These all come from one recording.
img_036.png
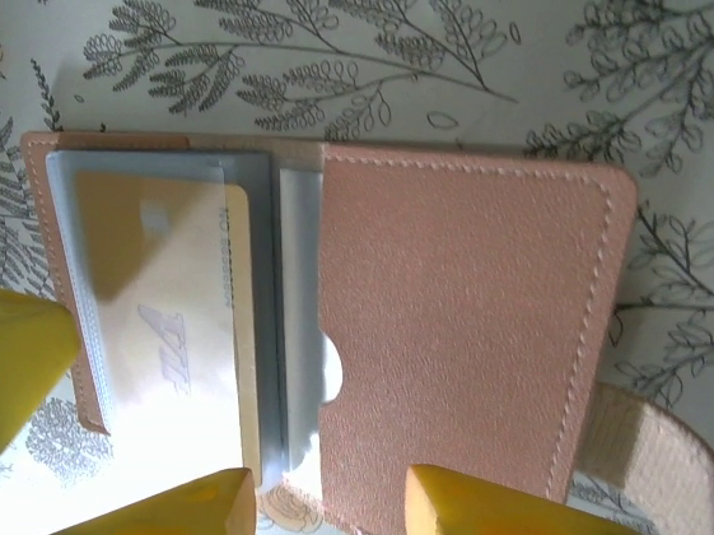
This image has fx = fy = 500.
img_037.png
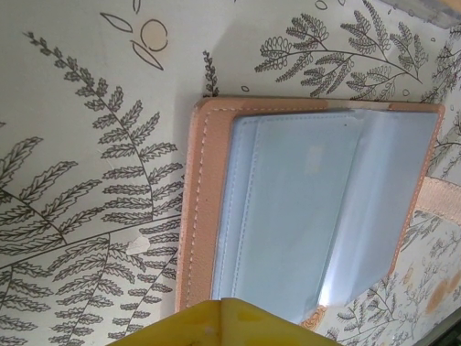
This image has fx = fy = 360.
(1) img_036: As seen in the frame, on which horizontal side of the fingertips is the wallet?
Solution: right
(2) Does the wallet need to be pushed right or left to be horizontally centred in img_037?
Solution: left
